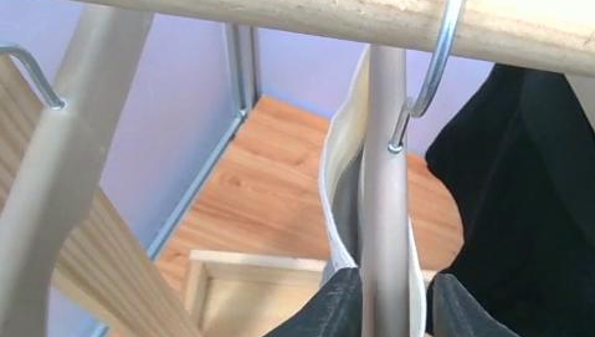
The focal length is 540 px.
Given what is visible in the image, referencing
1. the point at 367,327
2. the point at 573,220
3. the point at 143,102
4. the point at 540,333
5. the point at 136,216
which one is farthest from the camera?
the point at 136,216

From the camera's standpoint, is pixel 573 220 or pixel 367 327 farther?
pixel 573 220

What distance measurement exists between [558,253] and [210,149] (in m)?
0.572

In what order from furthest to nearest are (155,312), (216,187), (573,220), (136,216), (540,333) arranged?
(216,187)
(136,216)
(155,312)
(540,333)
(573,220)

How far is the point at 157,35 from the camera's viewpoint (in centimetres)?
57.3

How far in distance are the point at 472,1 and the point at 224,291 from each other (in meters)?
0.584

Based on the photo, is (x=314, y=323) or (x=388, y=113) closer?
(x=314, y=323)

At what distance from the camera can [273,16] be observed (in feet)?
0.356

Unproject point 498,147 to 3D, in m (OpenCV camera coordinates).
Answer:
(0.130, -0.014, 0.332)

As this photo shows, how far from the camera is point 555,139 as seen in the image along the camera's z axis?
0.827 ft

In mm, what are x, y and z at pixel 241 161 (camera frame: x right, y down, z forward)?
(-71, -9, 757)

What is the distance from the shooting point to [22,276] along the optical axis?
146mm

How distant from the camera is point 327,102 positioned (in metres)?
0.776

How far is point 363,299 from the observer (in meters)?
0.149

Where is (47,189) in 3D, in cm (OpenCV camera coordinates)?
(-6.4, 0.6, 15.3)

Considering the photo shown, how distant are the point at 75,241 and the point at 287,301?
41.8cm

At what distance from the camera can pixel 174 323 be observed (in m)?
0.438

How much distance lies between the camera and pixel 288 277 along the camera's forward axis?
2.084ft

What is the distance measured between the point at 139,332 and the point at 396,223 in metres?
0.265

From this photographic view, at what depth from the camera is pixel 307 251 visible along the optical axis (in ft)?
2.239

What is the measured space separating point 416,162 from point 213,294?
13.08 inches

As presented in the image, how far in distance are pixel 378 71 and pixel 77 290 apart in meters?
0.184
